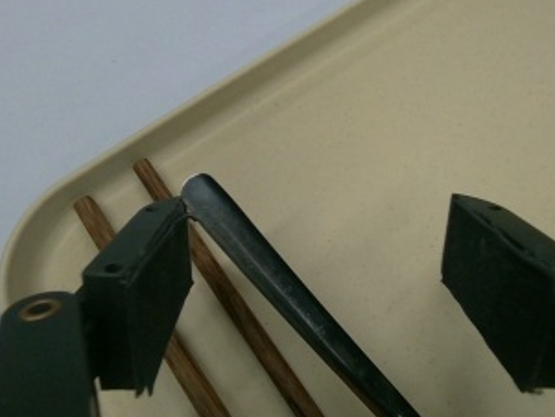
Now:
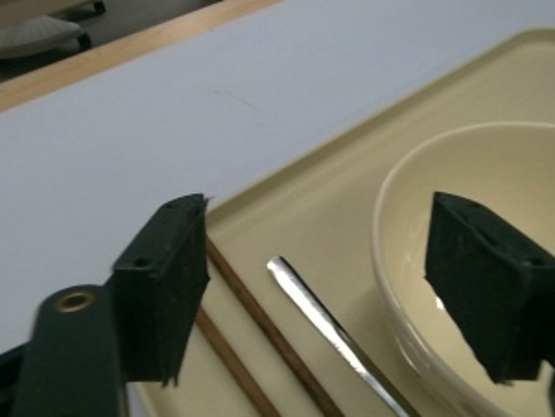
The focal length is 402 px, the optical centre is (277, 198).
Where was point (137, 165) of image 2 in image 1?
[62, 61]
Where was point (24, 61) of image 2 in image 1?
out of view
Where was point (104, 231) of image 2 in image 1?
[13, 159]
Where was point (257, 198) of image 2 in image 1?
[225, 107]
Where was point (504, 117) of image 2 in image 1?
out of view
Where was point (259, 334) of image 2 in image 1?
[223, 315]
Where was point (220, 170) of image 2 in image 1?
[176, 67]
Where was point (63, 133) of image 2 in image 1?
out of view
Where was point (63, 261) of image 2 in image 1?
out of view
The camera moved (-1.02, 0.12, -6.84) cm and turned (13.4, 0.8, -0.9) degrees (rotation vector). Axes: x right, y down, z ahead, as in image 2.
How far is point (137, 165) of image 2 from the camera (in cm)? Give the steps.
In image 1: (62, 61)
Lens distortion: small
Corrected for the turn = (62, 61) rotated by (-13.4, -0.8, 0.9) degrees = (67, 156)
Disparity in x = 67 - 137 = -70 px
Pixels from centre = 67 - 277 = -210 px
Depth = (focal length * move right - pixels from centre * move ahead) / disparity = (402 * (-1.02) - (-210) * (-6.84)) / (-70) = (-410.04 - 1436.4) / (-70) = -1846.44 / (-70) = 26.4 cm
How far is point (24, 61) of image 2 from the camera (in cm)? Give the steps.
In image 1: out of view, so can't triangulate
Depth by eye ≈ 160.3 cm
